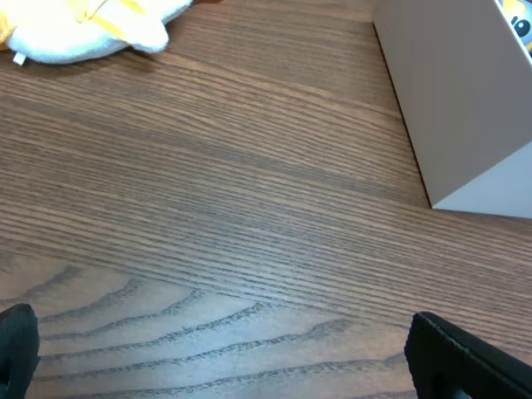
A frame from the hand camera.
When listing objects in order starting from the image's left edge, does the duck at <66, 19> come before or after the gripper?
Before
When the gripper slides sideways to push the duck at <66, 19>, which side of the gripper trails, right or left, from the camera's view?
Right
